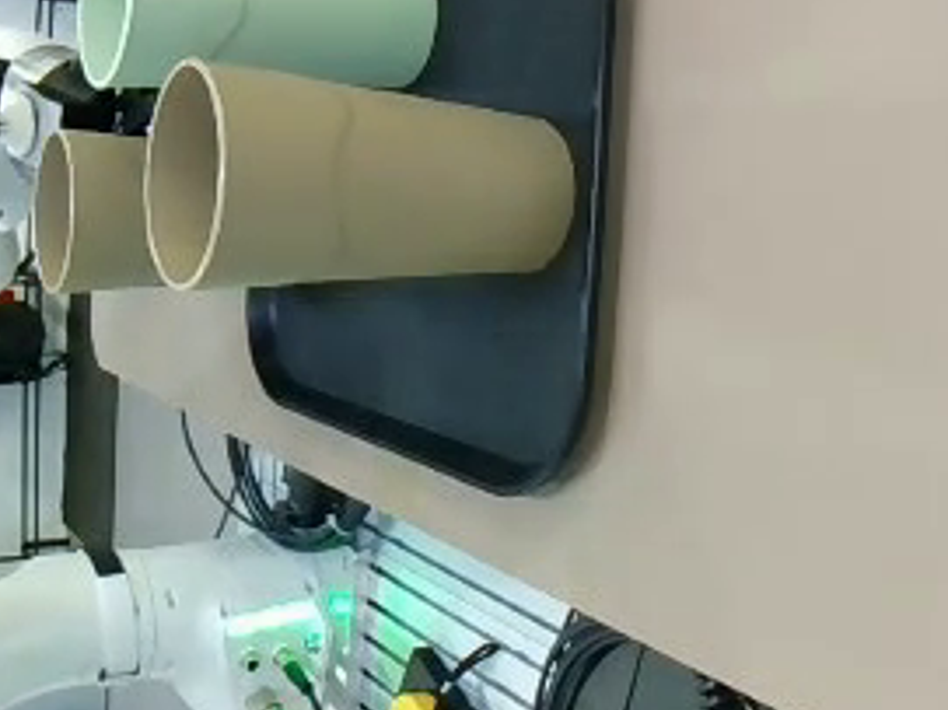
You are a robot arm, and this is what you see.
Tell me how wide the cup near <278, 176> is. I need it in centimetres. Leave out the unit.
7.1

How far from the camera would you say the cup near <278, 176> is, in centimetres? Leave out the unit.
43.3

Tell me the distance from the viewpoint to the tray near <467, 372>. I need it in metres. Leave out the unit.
0.582

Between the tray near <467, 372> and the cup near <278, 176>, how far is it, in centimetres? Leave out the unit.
18.0

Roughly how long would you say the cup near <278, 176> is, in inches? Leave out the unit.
6.8

